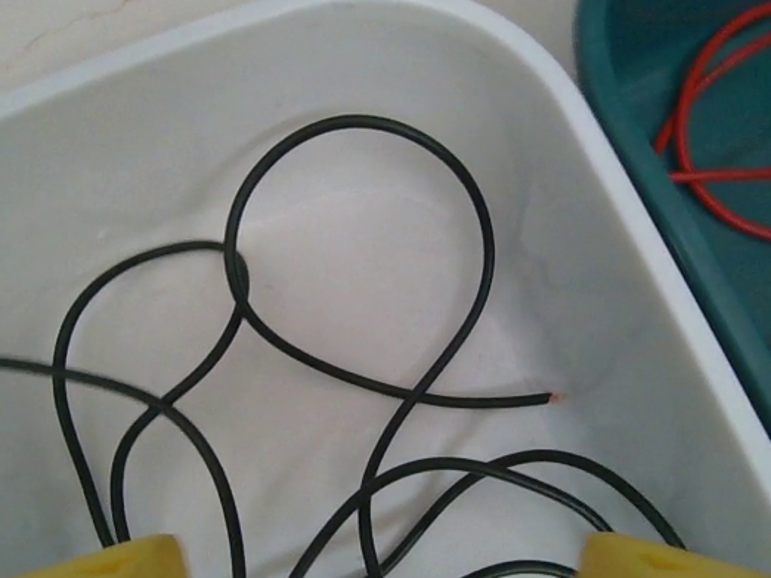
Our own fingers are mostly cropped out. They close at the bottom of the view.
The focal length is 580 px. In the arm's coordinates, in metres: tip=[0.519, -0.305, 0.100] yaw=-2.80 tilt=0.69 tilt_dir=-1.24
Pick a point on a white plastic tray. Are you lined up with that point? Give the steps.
White plastic tray: pixel (117, 157)
Spot straight below the gripper: (382, 533)
Offset right in the image ≈ -0.064 m
Offset up in the image ≈ 0.092 m
Image right, in the arm's axes = (cos(yaw), sin(yaw)) = (cos(-2.80), sin(-2.80)) = (-0.942, -0.335)
Image up, in the arm's axes = (-sin(yaw), cos(yaw)) = (0.335, -0.942)
Move = offset right · image right + offset up · image up = -0.064 · (-0.942, -0.335) + 0.092 · (0.335, -0.942) = (0.091, -0.065) m
Target = tip + move = (0.519, -0.305) + (0.091, -0.065) = (0.610, -0.370) m
Length of the move = √(0.091² + (-0.065)²) = 0.112 m
Lined up (within 0.02 m)? 0.112 ≥ 0.02, so no
